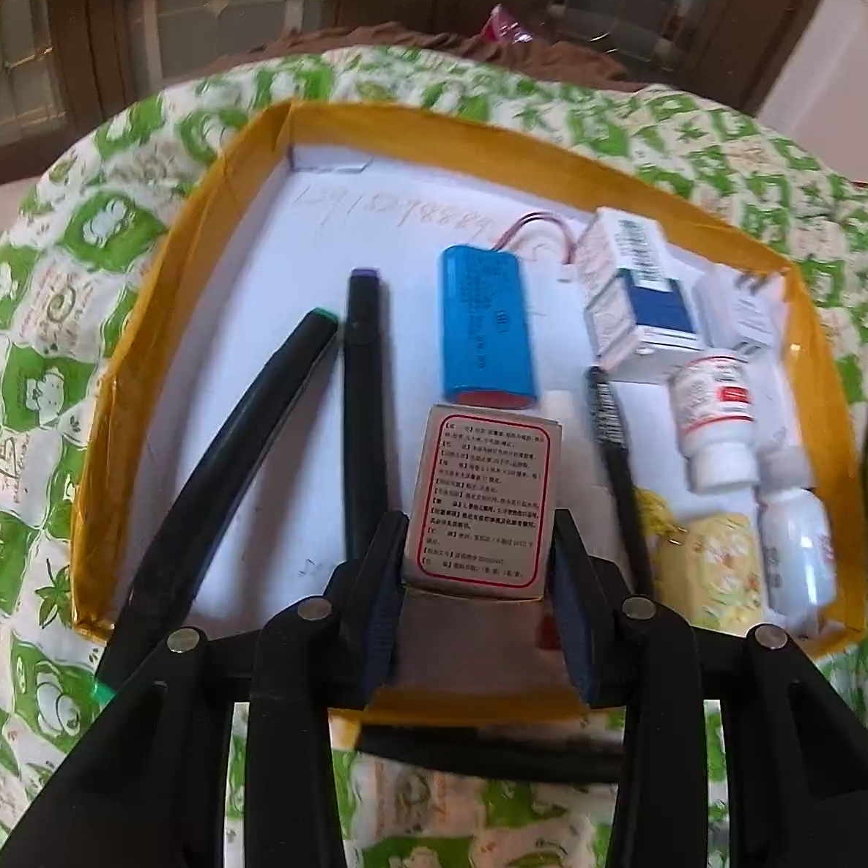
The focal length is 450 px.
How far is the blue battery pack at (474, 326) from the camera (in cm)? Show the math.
Actual size ≈ 3.2 cm
Edge pixels: (441, 328), (526, 325)
Apparent size = √((526 − 441)² + (328 − 325)²) = 85 px
Distance = focal length × actual size ÷ apparent size = 450 × 3.2 ÷ 85 = 16.9 cm
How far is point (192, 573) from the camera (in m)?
0.089
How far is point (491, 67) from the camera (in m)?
0.331
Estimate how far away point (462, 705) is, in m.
0.105
